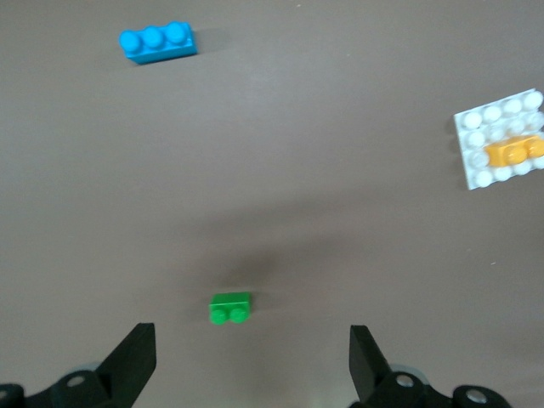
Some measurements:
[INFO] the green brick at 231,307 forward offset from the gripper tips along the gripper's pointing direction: 36.1cm
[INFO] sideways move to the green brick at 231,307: left: 6.0cm
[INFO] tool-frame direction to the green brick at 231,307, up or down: down
